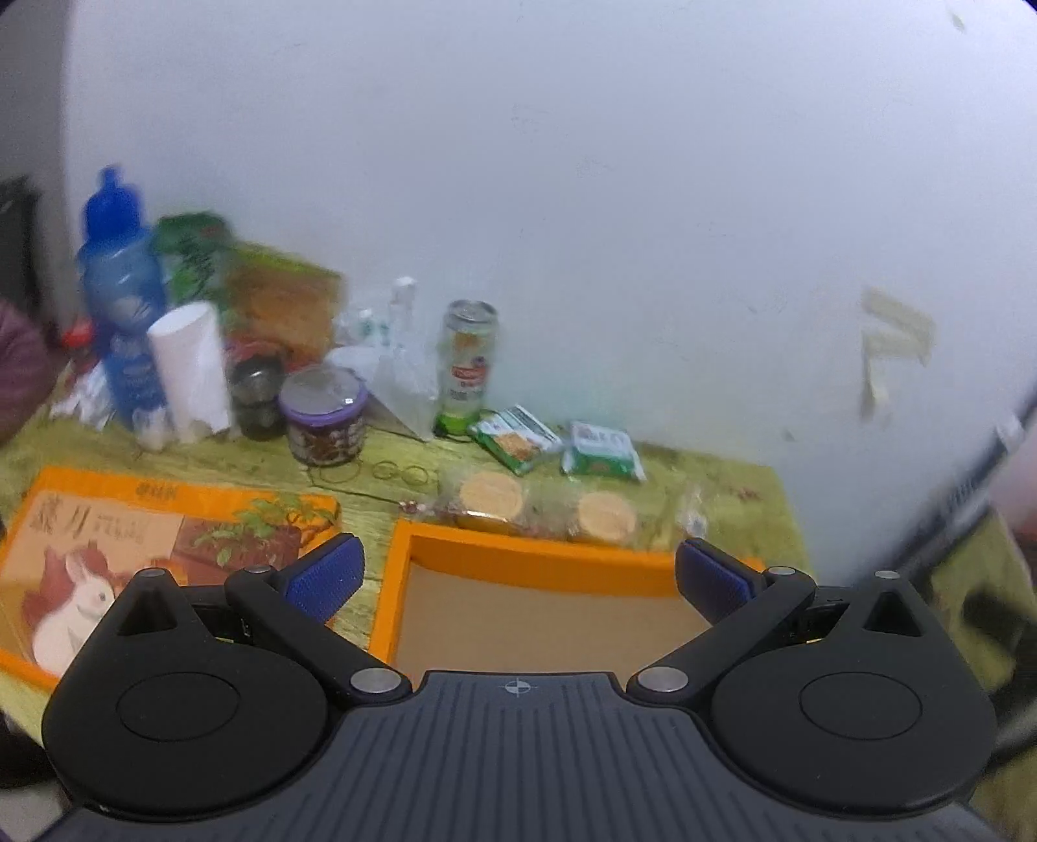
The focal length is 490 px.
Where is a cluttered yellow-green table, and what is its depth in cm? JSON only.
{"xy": [726, 472], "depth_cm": 65.2}
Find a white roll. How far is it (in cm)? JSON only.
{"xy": [188, 369], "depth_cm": 45.2}
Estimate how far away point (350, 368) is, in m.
0.541
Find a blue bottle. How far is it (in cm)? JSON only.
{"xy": [119, 291], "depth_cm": 38.0}
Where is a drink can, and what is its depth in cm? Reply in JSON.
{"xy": [468, 365], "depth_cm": 54.3}
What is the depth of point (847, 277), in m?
0.497
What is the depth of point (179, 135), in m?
0.438
